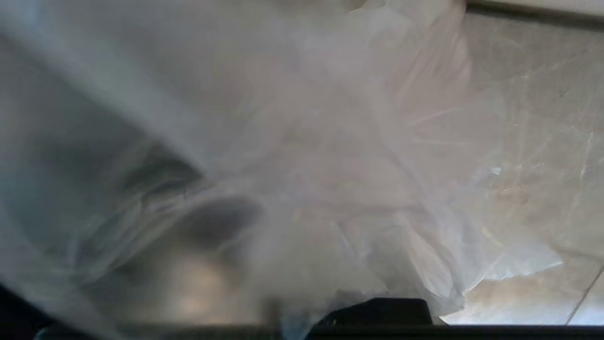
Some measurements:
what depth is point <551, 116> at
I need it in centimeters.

Approximately 50.4 centimeters.

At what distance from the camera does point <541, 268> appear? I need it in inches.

Approximately 23.2 inches.

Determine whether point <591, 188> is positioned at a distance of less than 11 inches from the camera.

No.

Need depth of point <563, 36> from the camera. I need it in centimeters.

Approximately 46.5 centimeters.

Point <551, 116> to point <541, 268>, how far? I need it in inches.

Approximately 11.7 inches.

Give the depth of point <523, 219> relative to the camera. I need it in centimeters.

Approximately 56.6 centimeters.

